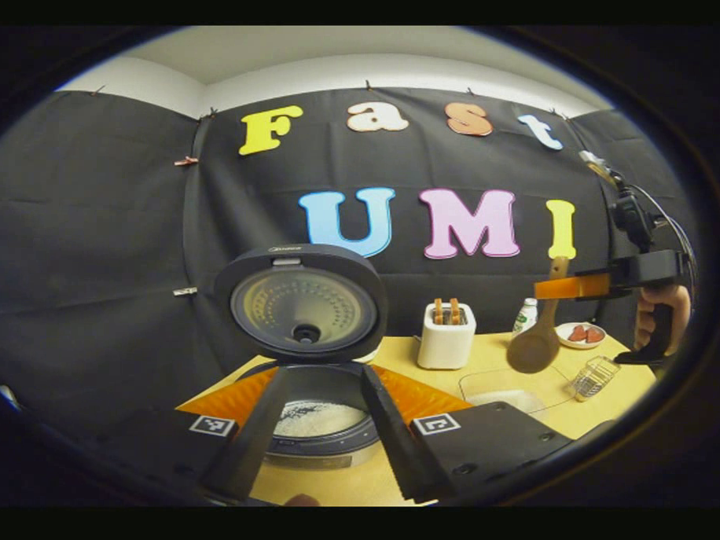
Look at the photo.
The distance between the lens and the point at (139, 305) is 65.7 centimetres.
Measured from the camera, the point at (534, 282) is 74.3 centimetres away.
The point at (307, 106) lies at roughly 76.9 centimetres from the camera.
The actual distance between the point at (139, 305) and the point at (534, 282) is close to 144.7 centimetres.
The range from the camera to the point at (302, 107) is 77.0 centimetres.
